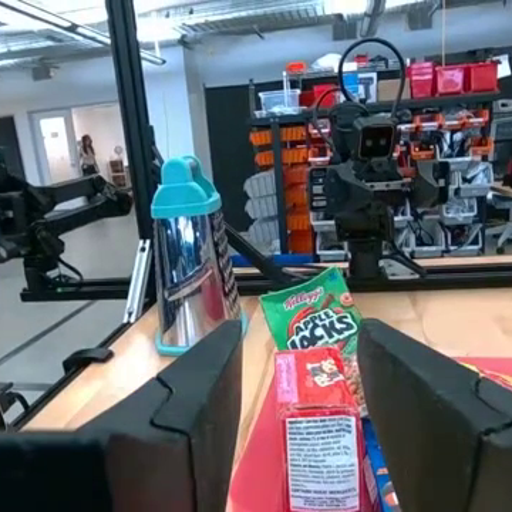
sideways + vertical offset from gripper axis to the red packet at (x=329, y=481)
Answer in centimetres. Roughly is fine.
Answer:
3 centimetres to the right; 13 centimetres down
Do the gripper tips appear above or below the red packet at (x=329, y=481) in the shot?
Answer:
above
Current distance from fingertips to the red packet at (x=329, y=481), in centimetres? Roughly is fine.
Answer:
roughly 16 centimetres
